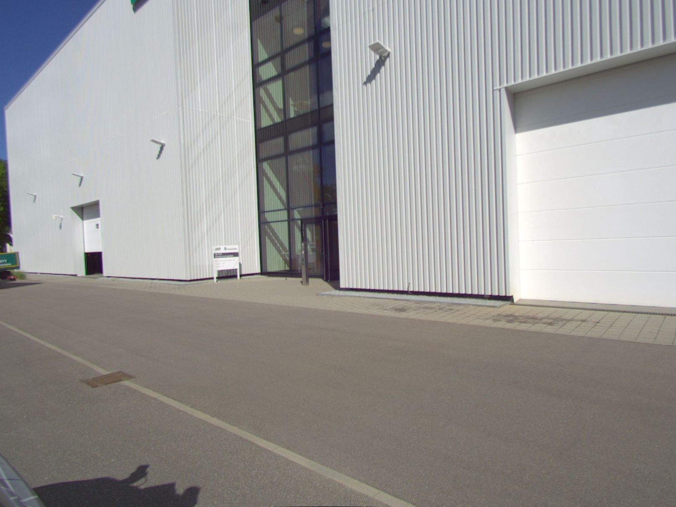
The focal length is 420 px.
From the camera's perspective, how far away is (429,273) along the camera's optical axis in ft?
32.8

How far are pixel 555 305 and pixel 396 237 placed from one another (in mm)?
3788

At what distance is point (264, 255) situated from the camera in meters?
20.5

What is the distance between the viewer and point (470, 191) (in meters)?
9.26

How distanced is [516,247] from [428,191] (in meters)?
2.29

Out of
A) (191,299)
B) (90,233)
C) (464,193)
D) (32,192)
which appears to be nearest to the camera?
(464,193)

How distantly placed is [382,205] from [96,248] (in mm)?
22030

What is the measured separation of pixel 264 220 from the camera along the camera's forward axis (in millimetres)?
20467

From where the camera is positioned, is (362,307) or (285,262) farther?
(285,262)

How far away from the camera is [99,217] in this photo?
2536 cm

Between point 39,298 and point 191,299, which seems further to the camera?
point 39,298

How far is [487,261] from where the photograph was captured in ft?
29.8

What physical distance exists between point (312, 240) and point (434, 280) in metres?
10.7

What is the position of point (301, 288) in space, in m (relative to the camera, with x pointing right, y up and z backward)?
(-1.26, -1.19, -14.55)

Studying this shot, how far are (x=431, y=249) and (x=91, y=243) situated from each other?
24.4 metres

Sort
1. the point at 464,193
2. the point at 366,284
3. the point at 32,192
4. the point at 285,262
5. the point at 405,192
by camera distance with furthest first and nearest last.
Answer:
the point at 32,192, the point at 285,262, the point at 366,284, the point at 405,192, the point at 464,193

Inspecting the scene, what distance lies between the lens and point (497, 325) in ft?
23.3

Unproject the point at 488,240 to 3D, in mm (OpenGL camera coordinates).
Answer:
(3206, 268, -9071)

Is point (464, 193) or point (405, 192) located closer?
point (464, 193)

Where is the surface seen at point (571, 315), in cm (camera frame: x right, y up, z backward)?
(414, -108, -757)

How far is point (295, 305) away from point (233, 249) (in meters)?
8.61

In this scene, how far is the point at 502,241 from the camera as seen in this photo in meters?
8.89

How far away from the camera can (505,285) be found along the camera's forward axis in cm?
886
